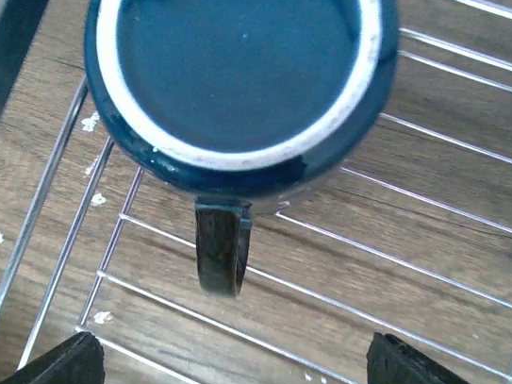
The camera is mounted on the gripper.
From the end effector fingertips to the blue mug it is 7 centimeters.
